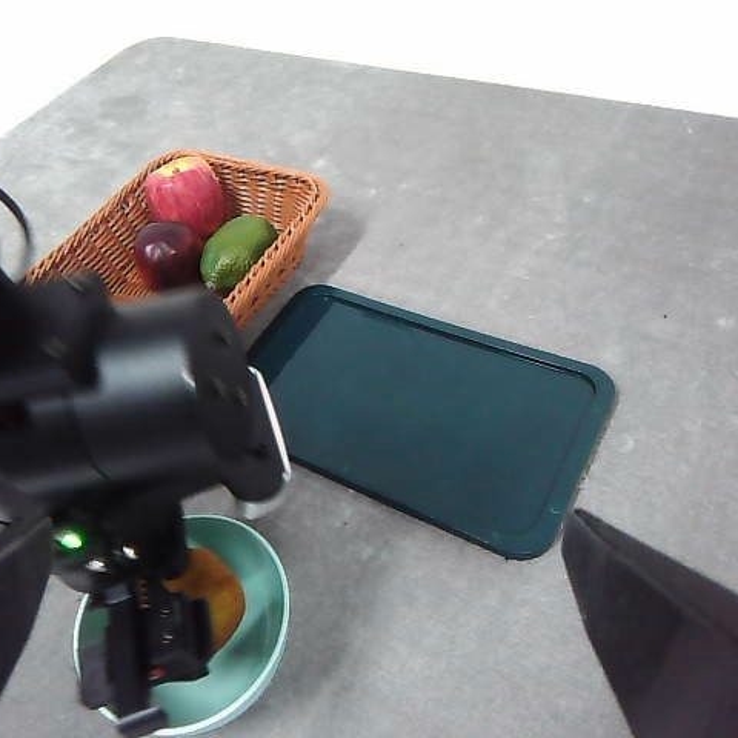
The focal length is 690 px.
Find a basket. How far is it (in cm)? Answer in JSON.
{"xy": [289, 199], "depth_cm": 62.4}
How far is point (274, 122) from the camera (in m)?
0.807
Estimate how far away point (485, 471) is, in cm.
46.5
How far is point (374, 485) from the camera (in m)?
0.471
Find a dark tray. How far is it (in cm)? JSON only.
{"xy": [468, 429], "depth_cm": 48.8}
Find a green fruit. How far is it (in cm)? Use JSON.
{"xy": [245, 237], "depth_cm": 57.8}
